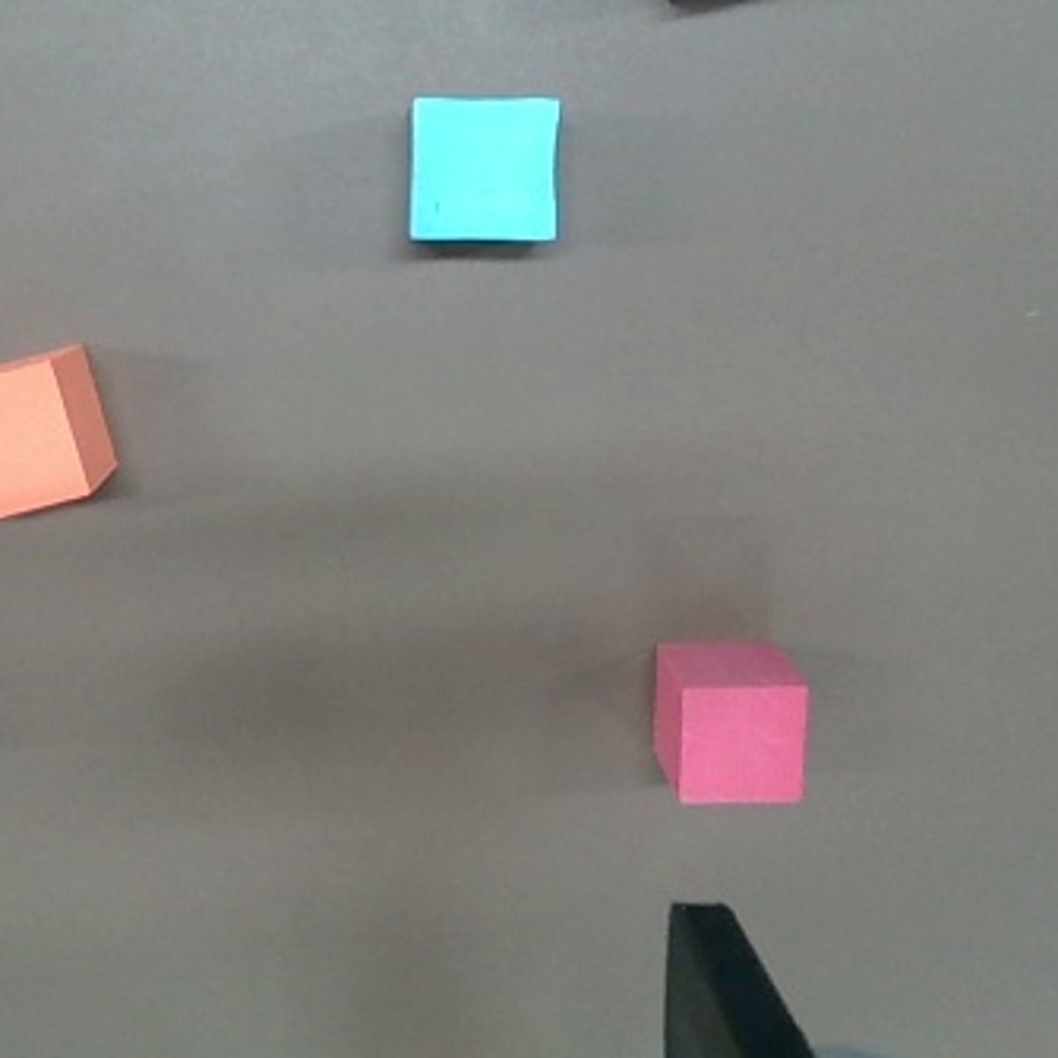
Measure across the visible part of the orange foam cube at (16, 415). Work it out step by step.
Physical size: about 6.5 cm
Edge pixels: (2, 363), (41, 507)
Size in the image = sqrt((41 - 2)^2 + (507 - 363)^2) = 149 px
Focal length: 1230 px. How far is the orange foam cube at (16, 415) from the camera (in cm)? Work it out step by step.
Depth = focal length * physical size / size in the image = 1230 * 6.5 / 149 = 53.7 cm
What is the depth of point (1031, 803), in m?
0.641
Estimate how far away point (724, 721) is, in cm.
55.9
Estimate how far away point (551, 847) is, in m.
0.646
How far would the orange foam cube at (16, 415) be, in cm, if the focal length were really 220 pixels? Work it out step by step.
Depth = focal length * physical size / size in the image = 220 * 6.5 / 149 = 9.6 cm
